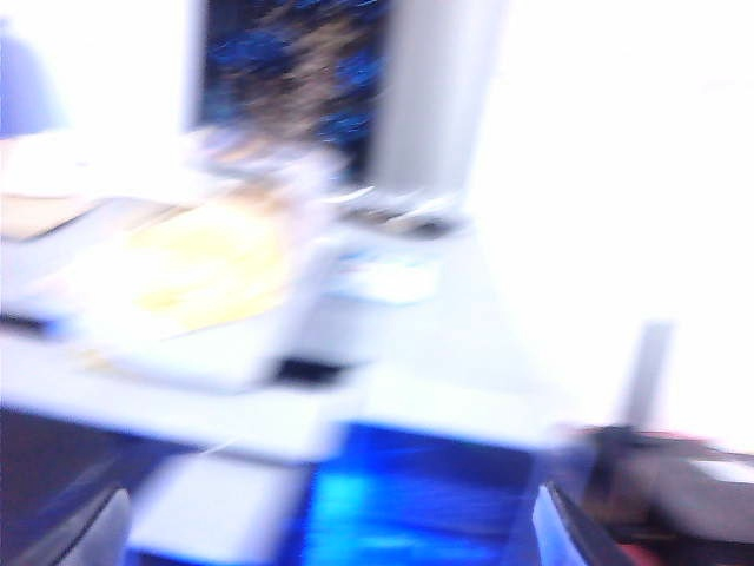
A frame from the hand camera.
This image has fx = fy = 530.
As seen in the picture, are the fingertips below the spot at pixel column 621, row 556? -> no
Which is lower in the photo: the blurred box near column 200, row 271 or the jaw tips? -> the jaw tips
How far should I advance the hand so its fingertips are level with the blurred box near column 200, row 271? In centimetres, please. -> 9 cm
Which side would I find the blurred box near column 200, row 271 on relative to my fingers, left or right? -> left
